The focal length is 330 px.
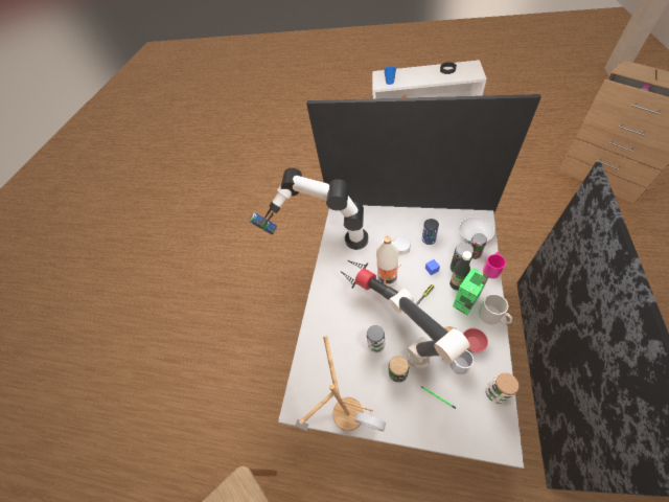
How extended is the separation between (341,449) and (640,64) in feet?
9.40

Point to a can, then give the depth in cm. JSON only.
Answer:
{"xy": [430, 231], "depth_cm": 147.2}

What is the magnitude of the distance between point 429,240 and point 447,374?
0.59 meters

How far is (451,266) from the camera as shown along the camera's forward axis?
1.45 meters

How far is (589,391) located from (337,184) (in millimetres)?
1266

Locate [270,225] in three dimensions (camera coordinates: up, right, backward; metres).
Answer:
(0.122, -0.306, -1.565)

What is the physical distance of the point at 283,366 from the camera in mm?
2040

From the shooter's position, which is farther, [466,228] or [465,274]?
[466,228]

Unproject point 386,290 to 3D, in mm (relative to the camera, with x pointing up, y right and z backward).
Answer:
(-153, 202, -1284)

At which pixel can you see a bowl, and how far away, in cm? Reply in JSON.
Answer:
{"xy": [476, 226], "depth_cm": 157.5}

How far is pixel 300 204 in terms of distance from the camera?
2.81 meters

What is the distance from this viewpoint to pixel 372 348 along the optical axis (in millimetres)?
1268

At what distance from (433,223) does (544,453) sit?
1.25 m

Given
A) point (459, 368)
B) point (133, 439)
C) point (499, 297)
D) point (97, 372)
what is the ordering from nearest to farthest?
point (459, 368) < point (499, 297) < point (133, 439) < point (97, 372)

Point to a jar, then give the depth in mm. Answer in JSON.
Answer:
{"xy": [502, 388], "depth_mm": 1044}

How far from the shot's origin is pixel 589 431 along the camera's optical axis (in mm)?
1247

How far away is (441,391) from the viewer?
3.919 feet

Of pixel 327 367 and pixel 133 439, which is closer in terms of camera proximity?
pixel 327 367

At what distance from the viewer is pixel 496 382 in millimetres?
1065

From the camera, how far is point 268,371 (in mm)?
2035
